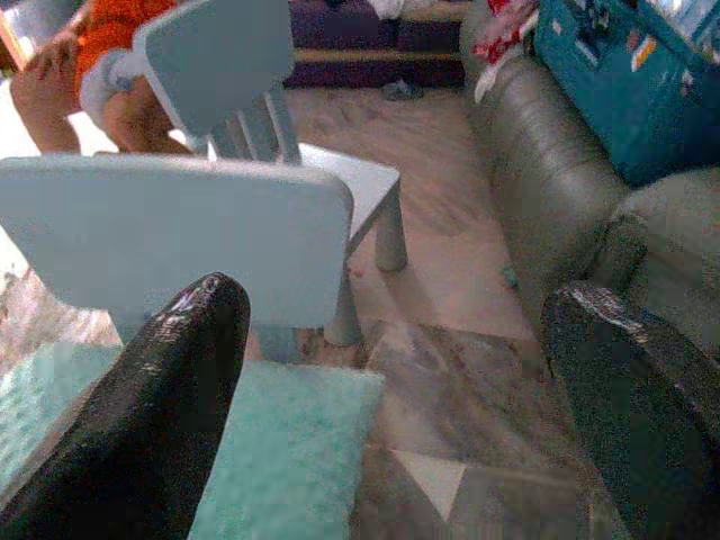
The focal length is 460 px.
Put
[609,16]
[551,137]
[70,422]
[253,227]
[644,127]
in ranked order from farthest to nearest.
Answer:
[551,137]
[609,16]
[644,127]
[253,227]
[70,422]

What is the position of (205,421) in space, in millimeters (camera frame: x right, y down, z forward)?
(-26, 26, 78)

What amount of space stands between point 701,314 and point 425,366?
583 mm

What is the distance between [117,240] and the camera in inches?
18.40

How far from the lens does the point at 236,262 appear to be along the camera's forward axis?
46.8cm

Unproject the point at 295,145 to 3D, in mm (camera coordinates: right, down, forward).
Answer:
(-150, -278, 1074)

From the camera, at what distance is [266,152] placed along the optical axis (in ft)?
3.27

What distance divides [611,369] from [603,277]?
0.68m

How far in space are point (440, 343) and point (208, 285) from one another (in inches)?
39.76

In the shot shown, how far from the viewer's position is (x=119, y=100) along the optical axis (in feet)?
3.31

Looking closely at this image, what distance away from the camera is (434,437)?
0.91 m

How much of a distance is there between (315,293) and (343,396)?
0.11 m

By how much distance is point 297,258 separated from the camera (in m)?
0.45

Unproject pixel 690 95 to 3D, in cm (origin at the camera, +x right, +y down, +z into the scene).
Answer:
(40.4, -20.8, 56.4)

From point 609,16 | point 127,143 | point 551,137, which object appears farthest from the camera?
point 127,143

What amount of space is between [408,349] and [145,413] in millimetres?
1015

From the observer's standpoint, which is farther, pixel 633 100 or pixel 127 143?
pixel 127 143

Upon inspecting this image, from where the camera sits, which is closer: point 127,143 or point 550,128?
point 550,128

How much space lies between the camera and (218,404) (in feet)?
0.28

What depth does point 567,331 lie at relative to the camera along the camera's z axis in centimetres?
9.4

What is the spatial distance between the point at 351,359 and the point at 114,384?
3.261ft

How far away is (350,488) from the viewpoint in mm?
424

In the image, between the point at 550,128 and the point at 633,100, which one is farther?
the point at 550,128
